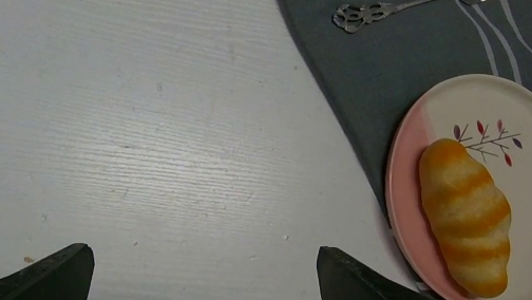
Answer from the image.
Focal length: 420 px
A ruler laid along the golden bread roll @ x=469, y=213 would read about 13.0 cm.
Seen from the camera, of the plate @ x=511, y=132 and the golden bread roll @ x=469, y=213 the further one is the plate.
